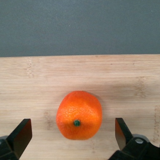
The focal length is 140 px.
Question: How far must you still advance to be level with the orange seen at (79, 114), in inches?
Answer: I'd say 1 inch.

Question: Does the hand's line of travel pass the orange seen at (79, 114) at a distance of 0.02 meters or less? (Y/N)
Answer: Y

